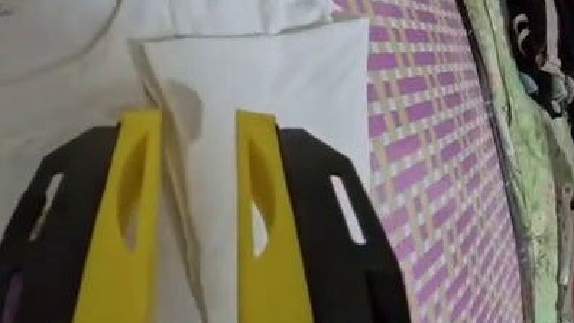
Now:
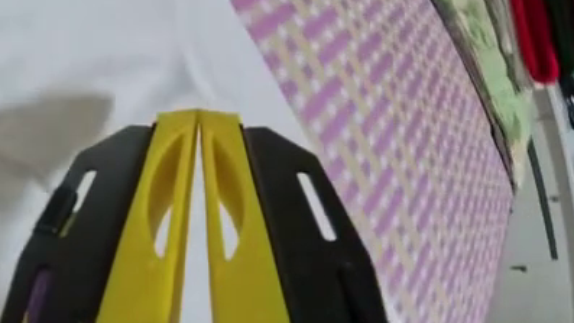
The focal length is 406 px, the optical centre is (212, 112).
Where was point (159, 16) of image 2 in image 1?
hidden
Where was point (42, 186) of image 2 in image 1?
out of view
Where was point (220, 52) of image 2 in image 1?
hidden
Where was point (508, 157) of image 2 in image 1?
out of view
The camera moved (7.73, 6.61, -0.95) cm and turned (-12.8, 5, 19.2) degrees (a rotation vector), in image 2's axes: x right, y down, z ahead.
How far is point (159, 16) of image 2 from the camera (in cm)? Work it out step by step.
In image 1: hidden, so can't triangulate
Estimated depth: about 23.6 cm
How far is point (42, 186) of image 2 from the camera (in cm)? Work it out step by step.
In image 1: out of view, so can't triangulate
Estimated depth: about 17.4 cm
